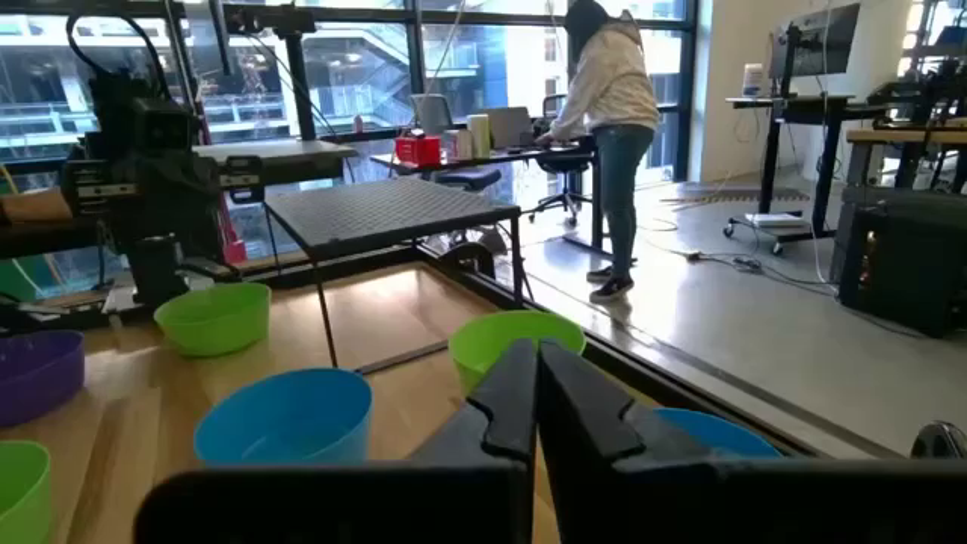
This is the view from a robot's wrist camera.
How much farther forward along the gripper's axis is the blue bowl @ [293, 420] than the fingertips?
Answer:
232 mm ahead.
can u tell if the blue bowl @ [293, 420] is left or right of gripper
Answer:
It's left for the blue bowl @ [293, 420].
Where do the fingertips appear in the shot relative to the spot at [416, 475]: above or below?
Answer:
The fingertips appear above the spot at [416, 475] in the shot.
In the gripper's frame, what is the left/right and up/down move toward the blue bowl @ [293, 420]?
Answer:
Go 171 mm to the left and 194 mm down.
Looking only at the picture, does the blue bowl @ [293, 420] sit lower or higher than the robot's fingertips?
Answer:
The blue bowl @ [293, 420] is lower in the picture.
